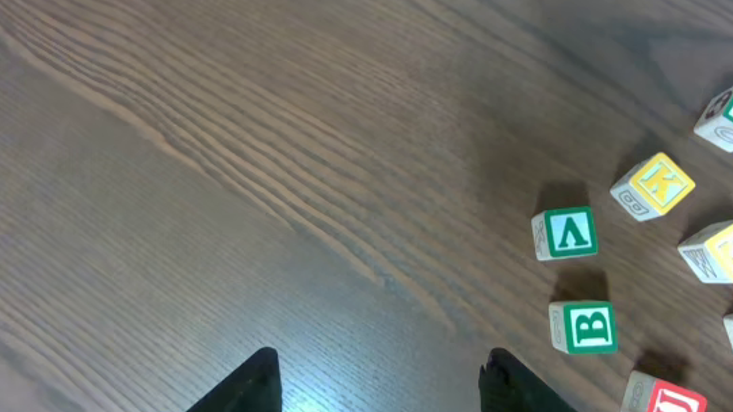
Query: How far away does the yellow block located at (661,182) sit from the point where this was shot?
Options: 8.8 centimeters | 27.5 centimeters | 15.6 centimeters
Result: 27.5 centimeters
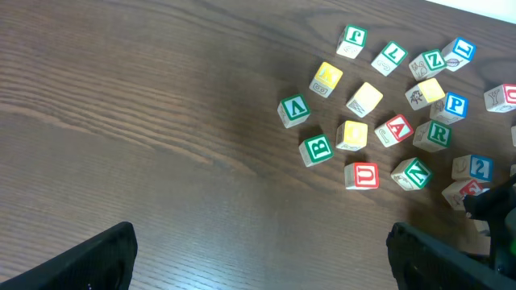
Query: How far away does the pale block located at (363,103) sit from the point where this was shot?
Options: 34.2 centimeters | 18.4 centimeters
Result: 34.2 centimeters
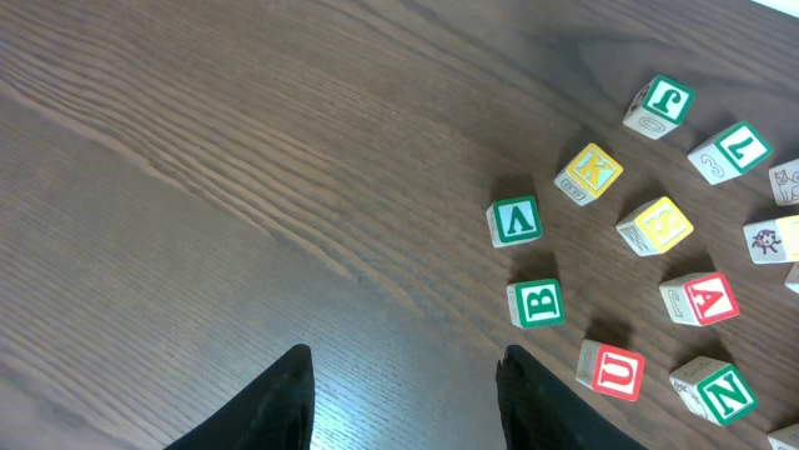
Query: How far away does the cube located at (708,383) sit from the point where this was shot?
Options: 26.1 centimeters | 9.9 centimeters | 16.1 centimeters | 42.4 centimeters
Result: 26.1 centimeters
